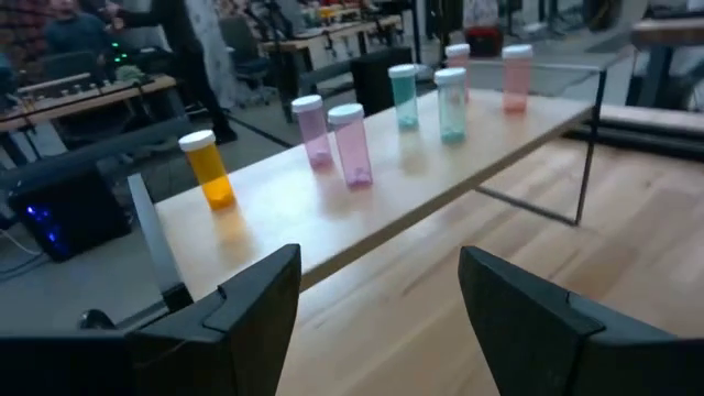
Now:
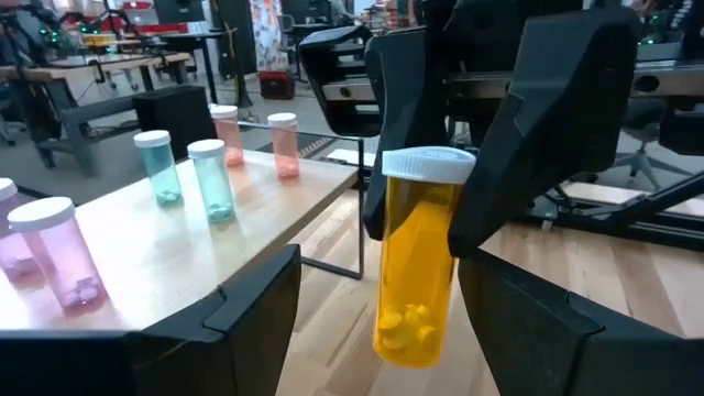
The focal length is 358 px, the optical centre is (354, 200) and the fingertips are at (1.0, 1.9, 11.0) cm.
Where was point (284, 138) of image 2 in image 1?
[517, 71]
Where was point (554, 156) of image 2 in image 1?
out of view
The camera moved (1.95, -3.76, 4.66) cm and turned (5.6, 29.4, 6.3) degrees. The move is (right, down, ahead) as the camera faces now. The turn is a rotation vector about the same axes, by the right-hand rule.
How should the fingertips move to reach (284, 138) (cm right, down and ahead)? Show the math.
In image 1: (517, 71)
Lens distortion: small
Corrected for the turn = (517, 71) rotated by (-5.6, -29.4, -6.3) degrees = (310, 113)
Parallax in x = 310 - 284 = 26 px
Pixels from centre = 310 - 354 = -44 px
Depth = (focal length * move right - pixels from centre * move ahead) / parallax = (358 * 1.95 - (-44) * 4.66) / 26 = (698.1 - (-205.04)) / 26 = 903.14 / 26 = 34.7 cm
Right of the camera = (x - centre x) * depth / focal length = (284 - 354) * 34.7 / 358 = -6.8 cm
Down from the camera = (y - centre y) * depth / focal length = (138 - 200) * 34.7 / 358 = -6.0 cm
From the fingertips = (right, down, depth) - fingertips = (-6.8, -6.0, 34.7) - (1.0, 1.9, 11.0) = (-7.8, -7.9, 23.7) cm
Would closing now pinch that exact spot? no
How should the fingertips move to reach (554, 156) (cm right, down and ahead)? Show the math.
In image 1: out of view, so can't triangulate
Depth ≈ 10.8 cm
Right of the camera = (x - centre x) * depth / focal length = (554 - 354) * 10.8 / 358 = 6.0 cm
Down from the camera = (y - centre y) * depth / focal length = (156 - 200) * 10.8 / 358 = -1.3 cm
From the fingertips = (right, down, depth) - fingertips = (6.0, -1.3, 10.8) - (1.0, 1.9, 11.0) = (5.0, -3.2, -0.2) cm
Would closing now pinch that exact spot? no
